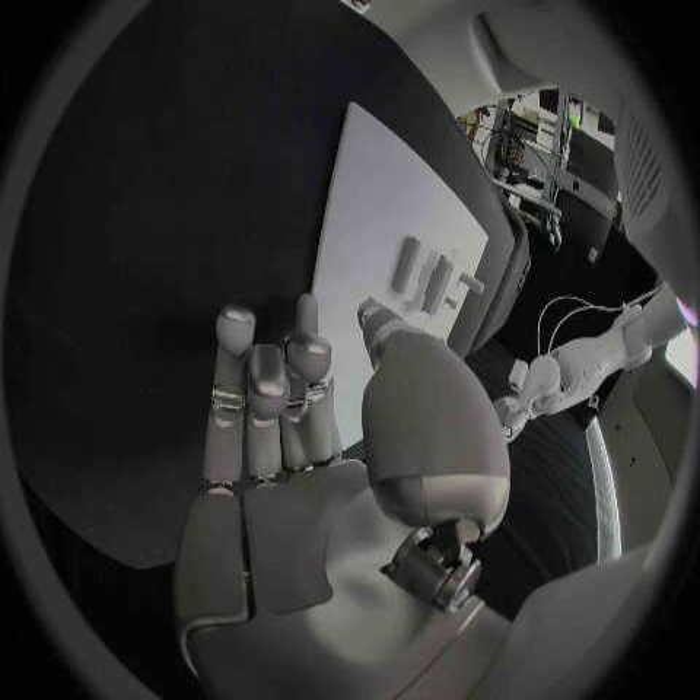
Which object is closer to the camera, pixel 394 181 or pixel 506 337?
pixel 394 181

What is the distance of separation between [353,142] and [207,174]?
96 mm

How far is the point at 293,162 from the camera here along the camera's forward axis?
10.0 cm

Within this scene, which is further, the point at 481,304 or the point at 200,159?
the point at 481,304

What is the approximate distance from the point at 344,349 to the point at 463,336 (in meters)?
0.472

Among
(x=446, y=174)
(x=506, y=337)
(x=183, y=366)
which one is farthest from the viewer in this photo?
(x=506, y=337)

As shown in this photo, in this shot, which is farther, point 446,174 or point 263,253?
point 446,174

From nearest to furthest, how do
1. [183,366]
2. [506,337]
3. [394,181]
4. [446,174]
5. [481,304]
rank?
[183,366] < [394,181] < [446,174] < [481,304] < [506,337]

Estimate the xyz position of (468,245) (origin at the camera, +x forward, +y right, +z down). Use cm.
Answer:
(27.1, 20.7, -13.7)

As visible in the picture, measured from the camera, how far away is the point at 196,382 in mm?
129

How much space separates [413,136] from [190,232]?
7.23 inches

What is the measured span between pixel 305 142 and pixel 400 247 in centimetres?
12.1

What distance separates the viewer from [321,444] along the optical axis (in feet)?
0.319

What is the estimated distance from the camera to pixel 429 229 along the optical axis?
195 millimetres

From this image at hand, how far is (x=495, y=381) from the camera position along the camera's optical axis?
6.054 feet

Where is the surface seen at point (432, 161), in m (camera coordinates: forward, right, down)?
(0.152, 0.089, -0.153)

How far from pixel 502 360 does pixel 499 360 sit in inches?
3.87

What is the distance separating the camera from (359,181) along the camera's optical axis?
0.413ft

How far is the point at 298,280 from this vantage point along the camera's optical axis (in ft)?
0.474

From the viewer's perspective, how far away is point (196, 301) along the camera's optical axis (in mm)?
105

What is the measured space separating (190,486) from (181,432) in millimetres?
88

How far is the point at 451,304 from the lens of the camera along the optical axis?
0.939 feet

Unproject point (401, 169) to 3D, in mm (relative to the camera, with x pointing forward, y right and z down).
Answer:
(139, 49, -124)
